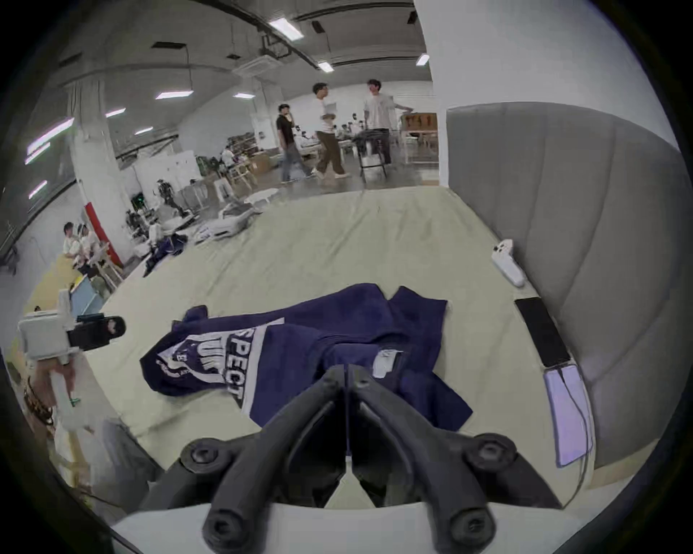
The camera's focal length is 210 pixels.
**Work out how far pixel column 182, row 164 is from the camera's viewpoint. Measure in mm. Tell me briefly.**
Depth: 3670mm.

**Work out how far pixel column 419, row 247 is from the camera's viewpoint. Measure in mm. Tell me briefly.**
Depth: 494mm.

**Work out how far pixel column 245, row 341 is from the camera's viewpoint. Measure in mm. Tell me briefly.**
Depth: 281mm.

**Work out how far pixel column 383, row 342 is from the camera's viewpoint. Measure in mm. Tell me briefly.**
Depth: 287mm.

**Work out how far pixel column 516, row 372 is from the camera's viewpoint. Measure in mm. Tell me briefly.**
Depth: 217mm.

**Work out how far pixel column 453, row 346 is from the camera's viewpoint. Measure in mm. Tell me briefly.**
Depth: 282mm.

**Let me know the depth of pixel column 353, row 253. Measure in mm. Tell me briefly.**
That's 520mm.

